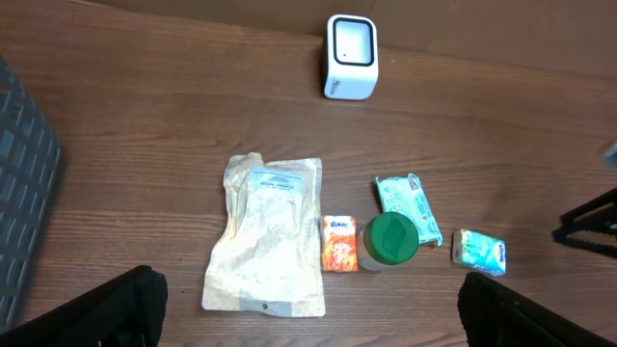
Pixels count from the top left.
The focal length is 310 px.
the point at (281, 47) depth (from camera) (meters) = 0.59
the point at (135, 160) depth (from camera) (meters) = 0.46
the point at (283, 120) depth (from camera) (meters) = 0.53
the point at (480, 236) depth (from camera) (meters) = 0.48
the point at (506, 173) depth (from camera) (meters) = 0.58
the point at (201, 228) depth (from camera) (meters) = 0.44
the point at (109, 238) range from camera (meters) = 0.41
